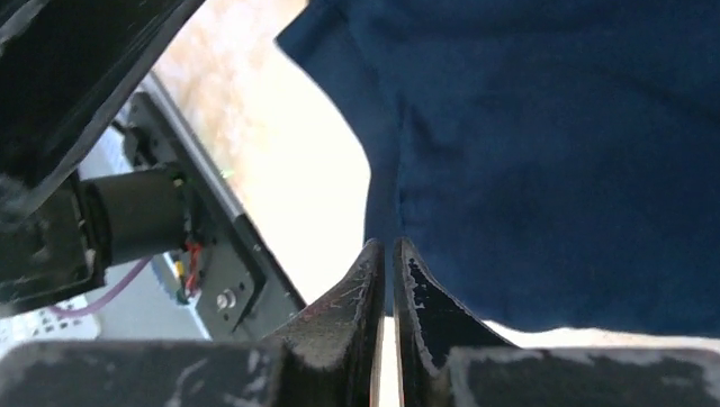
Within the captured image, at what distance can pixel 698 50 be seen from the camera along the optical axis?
0.407 feet

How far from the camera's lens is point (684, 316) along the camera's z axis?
133 mm

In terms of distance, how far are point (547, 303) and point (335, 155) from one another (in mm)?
137

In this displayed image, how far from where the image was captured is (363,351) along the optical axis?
82 millimetres

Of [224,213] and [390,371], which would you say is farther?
[224,213]

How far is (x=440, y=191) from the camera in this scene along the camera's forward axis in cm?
19.3

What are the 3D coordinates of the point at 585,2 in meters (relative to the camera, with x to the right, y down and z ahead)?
(0.071, -0.063, 0.144)

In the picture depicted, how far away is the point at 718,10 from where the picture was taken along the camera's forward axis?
120 millimetres

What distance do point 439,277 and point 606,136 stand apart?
8.4 cm

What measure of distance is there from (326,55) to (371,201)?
70 millimetres

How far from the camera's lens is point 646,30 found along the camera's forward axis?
133 millimetres

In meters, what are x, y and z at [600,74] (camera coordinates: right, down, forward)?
(0.075, -0.040, 0.143)

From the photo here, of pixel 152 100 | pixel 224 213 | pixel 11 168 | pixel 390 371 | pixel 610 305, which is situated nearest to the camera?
pixel 11 168

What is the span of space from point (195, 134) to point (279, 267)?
0.12 meters

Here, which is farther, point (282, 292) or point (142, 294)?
point (142, 294)

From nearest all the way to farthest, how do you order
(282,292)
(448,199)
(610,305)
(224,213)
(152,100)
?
(610,305) < (448,199) < (282,292) < (224,213) < (152,100)

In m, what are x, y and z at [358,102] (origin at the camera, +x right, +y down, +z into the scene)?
(0.000, -0.046, 0.221)

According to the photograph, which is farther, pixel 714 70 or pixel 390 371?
pixel 390 371

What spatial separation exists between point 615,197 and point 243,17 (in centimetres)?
23.9

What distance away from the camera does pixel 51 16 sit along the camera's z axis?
0.350ft

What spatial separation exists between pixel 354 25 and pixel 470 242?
0.344 feet

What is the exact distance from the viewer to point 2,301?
0.917ft

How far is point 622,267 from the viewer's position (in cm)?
14.3
